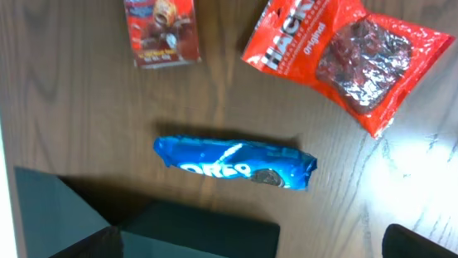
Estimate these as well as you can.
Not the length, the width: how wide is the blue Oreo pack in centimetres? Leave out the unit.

4.3

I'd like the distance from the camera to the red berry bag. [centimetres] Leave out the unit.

24.8

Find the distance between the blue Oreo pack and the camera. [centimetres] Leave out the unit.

28.3

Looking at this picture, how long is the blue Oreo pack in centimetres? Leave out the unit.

17.6

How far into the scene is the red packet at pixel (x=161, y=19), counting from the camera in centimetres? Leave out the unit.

26.5

